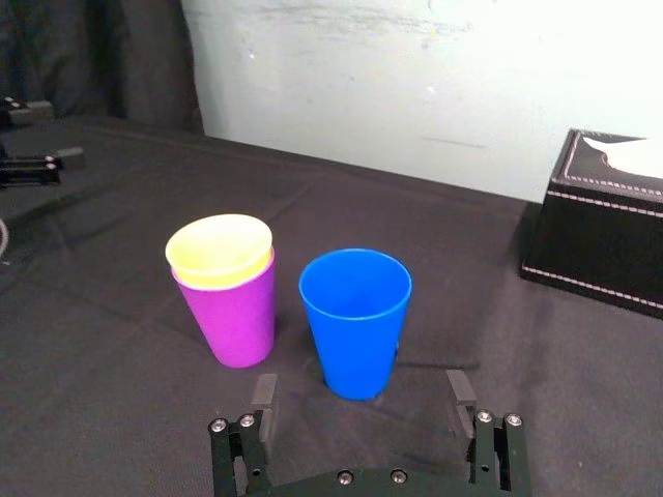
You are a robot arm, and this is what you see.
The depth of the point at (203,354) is two hundred ninety-nine millimetres.
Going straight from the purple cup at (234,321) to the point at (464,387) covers one hundred forty-five millimetres.
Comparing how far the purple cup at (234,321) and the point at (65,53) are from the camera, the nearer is the purple cup at (234,321).
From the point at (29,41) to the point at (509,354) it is eight hundred eighty millimetres.
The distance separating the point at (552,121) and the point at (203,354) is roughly six hundred twenty-nine millimetres.
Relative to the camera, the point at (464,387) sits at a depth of one hundred sixty-four millimetres.
